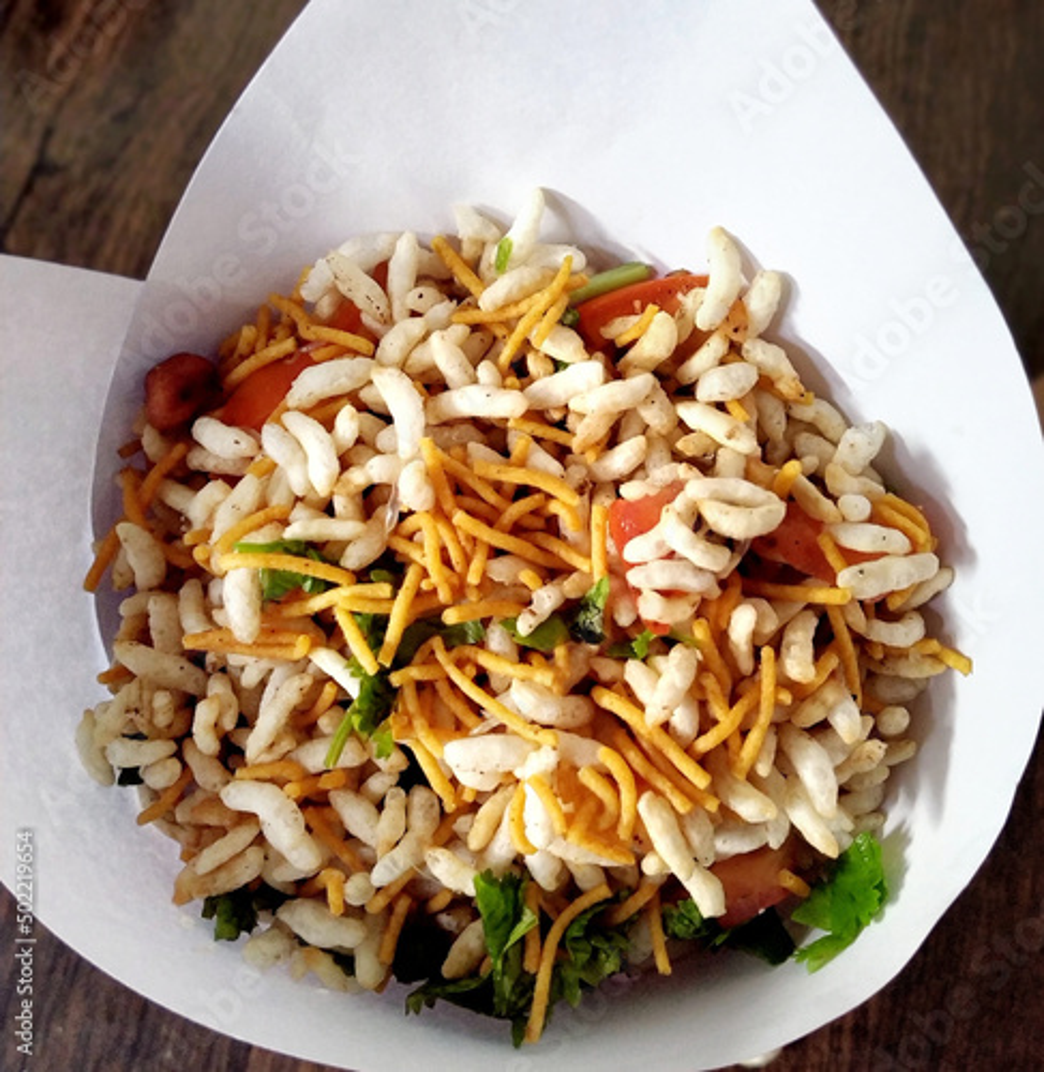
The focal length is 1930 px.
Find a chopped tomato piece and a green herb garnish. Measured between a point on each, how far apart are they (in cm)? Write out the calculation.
Chopped tomato piece: pixel (804, 545), depth ≈ 28.6 cm
Green herb garnish: pixel (506, 959), depth ≈ 28.9 cm
Difference across the image ≈ 7.6 cm
Depth difference = 28.9 - 28.6 = 0.3 cm
Total distance = √(difference across the image² + depth difference²) = √(7.6² + 0.3²) = 7.6 cm
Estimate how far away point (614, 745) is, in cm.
28.3
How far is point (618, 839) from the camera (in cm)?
27.9
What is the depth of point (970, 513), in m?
0.287
